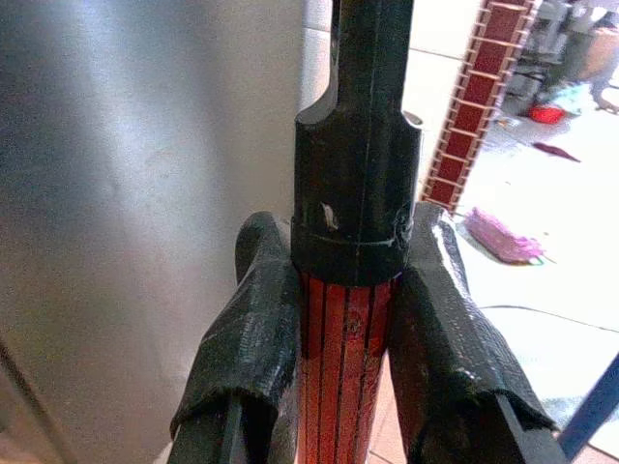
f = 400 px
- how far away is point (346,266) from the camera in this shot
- About 0.071 m
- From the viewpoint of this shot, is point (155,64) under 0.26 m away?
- No
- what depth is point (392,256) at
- About 0.071 m
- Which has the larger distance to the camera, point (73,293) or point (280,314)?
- Point (73,293)
